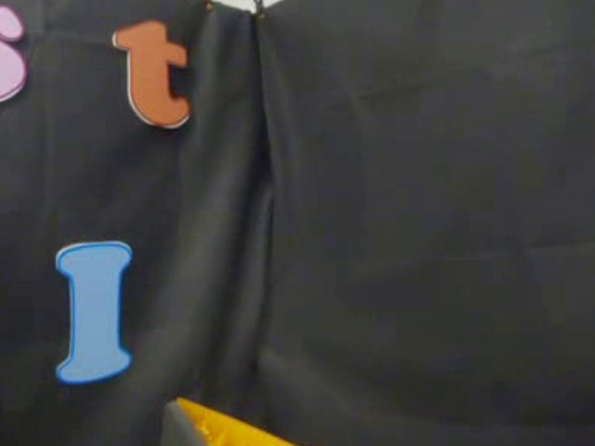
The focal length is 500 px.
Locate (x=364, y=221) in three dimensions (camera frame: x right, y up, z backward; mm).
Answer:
(147, 3, -1052)

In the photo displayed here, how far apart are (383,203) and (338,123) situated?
0.771 ft

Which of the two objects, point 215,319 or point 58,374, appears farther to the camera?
point 215,319

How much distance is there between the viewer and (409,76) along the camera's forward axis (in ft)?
3.34

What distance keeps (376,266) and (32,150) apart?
72.9 centimetres

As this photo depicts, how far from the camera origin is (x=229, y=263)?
1055 millimetres

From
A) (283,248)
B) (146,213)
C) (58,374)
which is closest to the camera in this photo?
(58,374)

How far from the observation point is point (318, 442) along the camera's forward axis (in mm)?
1010

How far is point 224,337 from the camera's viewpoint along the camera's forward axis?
104.9 cm

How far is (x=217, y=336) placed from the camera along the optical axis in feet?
3.39

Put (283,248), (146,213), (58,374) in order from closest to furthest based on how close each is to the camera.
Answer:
(58,374) < (146,213) < (283,248)

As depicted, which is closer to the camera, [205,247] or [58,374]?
[58,374]

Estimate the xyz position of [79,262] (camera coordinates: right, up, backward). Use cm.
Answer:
(-38.9, -8.4, -80.9)

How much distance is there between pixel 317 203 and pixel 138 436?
2.230 feet

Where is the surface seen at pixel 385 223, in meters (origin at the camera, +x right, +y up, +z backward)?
(0.189, -0.001, -1.025)

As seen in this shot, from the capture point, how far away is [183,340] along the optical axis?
962 mm

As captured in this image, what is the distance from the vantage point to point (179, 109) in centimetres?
102.5

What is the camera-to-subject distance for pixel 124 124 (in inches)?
35.74

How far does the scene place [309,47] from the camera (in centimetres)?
117.5

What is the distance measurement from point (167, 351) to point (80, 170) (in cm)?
45.0

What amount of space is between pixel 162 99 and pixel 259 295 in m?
0.54

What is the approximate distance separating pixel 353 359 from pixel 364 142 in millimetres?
506

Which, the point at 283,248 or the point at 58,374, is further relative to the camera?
the point at 283,248
